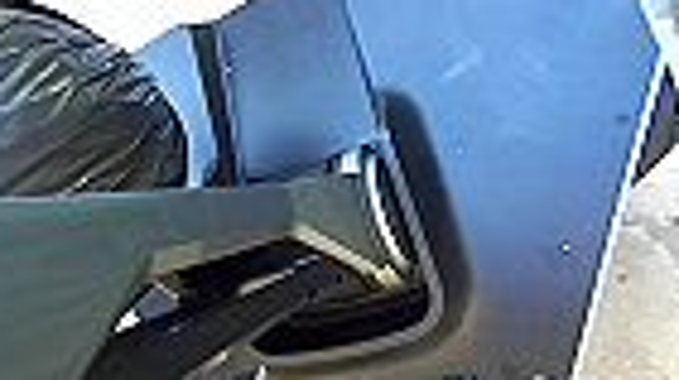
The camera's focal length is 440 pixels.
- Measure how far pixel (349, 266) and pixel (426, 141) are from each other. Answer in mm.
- Estimated: 150 millimeters.
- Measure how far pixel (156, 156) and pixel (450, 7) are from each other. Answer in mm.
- Estimated: 288 millimeters.
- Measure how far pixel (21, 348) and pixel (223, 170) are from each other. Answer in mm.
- Estimated: 389 millimeters.
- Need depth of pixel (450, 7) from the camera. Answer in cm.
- Estimated at 40.0 centimeters.
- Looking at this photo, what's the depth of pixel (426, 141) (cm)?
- Pixel (426, 141) sits about 39.2 centimeters away.
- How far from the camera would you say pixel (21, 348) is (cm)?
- 11.0 centimeters or so.
